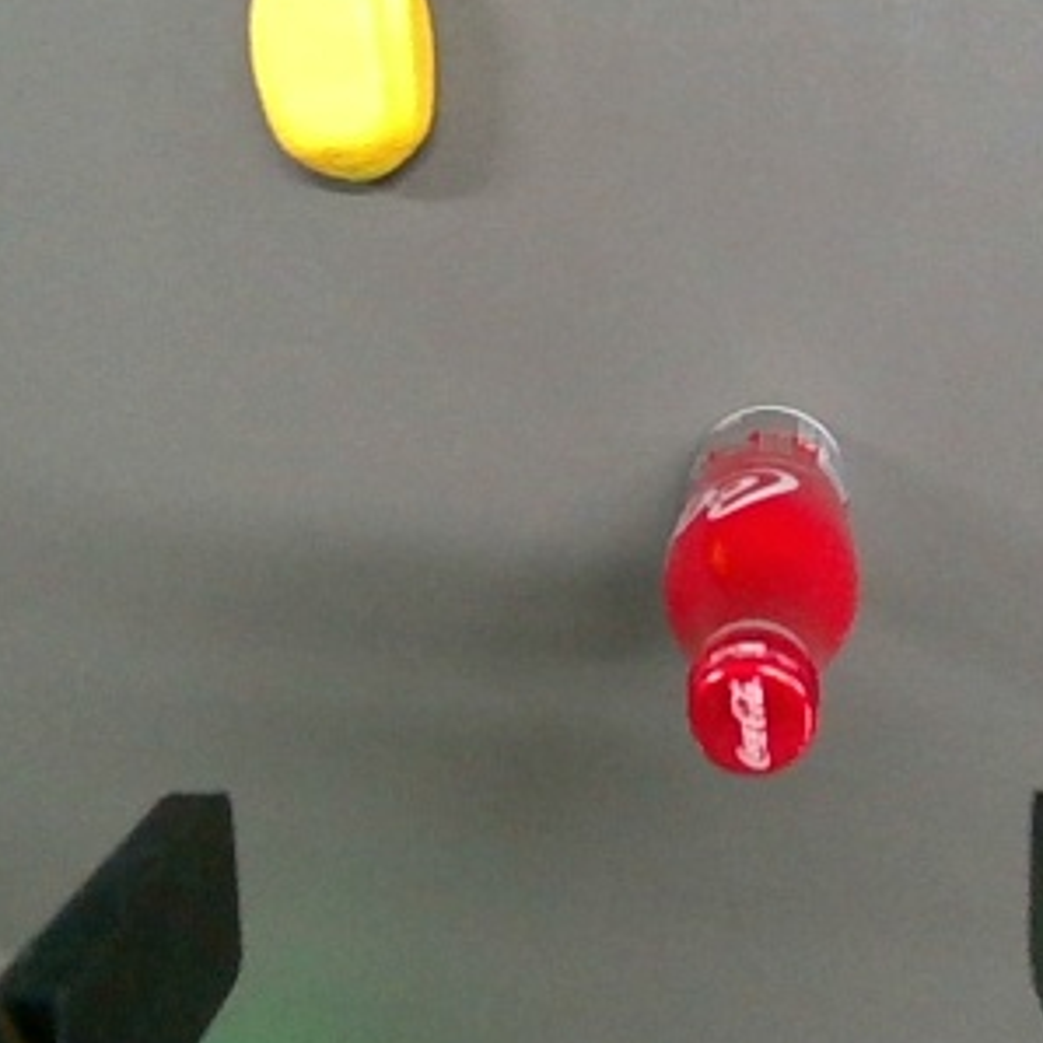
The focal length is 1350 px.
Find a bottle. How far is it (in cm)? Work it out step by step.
Location: (761, 572)
Opposite edges: (666, 591), (855, 591)
Span in pixels = 855 - 666 = 189 px
Physical span ~ 4.6 cm
Distance = focal length * physical span / span in pixels = 1350 * 4.6 / 189 = 32.9 cm
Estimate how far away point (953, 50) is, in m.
0.429
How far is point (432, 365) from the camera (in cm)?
45.6
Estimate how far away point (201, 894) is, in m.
0.132
